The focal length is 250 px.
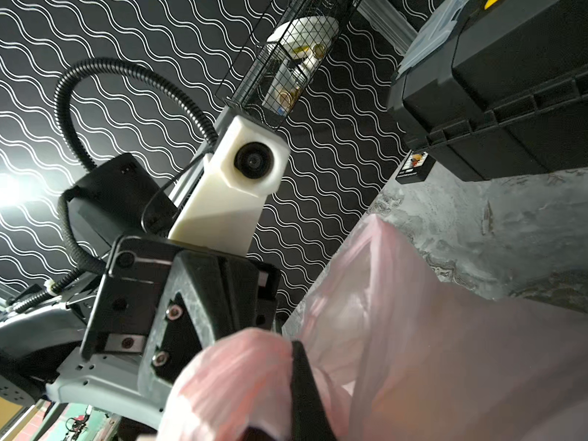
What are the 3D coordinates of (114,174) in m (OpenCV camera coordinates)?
(-0.137, -0.033, 0.185)

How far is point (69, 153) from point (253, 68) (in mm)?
438

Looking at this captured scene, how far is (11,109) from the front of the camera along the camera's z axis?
1.627 feet

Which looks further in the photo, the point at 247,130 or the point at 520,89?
the point at 520,89

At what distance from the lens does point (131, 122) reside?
0.536m

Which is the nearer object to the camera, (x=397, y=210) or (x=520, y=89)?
(x=520, y=89)

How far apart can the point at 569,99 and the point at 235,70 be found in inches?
21.45

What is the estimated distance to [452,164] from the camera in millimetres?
350

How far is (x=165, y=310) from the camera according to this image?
0.418 ft

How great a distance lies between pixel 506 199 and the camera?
0.307m

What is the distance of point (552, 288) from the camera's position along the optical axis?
0.224 m

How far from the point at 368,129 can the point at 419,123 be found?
33.4 centimetres

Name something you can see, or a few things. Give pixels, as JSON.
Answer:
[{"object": "knot", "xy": [230, 370]}]

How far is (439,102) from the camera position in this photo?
10.86 inches

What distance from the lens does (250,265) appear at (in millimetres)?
147

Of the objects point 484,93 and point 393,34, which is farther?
point 393,34

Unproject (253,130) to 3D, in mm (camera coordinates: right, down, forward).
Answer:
(-24, -50, 145)

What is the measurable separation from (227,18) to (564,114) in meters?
0.586
